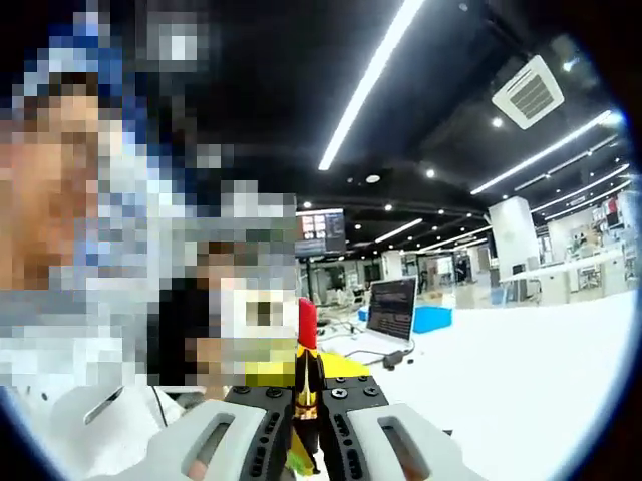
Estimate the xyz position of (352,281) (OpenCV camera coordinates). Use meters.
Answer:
(1.038, 0.719, 5.117)

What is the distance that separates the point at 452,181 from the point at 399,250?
2.385 m

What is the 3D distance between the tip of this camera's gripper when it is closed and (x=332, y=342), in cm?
86.3

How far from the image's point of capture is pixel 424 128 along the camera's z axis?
2140mm

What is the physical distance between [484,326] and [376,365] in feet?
1.775

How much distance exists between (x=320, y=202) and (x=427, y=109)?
98.74 inches

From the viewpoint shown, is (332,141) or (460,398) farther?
(332,141)

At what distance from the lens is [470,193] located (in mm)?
3610

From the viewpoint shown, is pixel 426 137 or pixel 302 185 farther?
pixel 302 185

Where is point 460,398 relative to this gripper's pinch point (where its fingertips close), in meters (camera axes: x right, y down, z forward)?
(0.288, 0.236, 0.135)

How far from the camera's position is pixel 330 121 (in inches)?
83.45

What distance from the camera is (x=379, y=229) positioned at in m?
5.075

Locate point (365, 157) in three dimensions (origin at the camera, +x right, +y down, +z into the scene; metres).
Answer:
(0.803, -1.370, 2.792)

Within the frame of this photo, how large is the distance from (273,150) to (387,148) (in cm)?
158.6

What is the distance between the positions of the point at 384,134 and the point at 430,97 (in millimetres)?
842

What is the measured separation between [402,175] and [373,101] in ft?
5.441

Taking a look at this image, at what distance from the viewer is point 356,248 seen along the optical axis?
5.325 meters

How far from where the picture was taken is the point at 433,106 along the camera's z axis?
1.755 m

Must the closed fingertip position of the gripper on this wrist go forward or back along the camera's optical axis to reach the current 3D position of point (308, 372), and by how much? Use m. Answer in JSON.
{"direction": "back", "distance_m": 0.042}

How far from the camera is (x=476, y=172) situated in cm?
287.6

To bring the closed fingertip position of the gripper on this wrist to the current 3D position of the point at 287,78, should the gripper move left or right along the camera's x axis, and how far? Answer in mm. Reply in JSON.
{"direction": "left", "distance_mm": 231}

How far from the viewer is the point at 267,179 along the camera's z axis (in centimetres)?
311.3

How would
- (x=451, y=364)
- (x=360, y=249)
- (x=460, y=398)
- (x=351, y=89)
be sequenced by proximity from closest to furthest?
1. (x=460, y=398)
2. (x=451, y=364)
3. (x=351, y=89)
4. (x=360, y=249)

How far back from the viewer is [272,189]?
11.113 feet

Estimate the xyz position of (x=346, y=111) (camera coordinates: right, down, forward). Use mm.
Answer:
(353, -1370, 1718)

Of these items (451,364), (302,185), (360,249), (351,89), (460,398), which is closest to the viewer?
(460,398)

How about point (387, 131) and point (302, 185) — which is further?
point (302, 185)
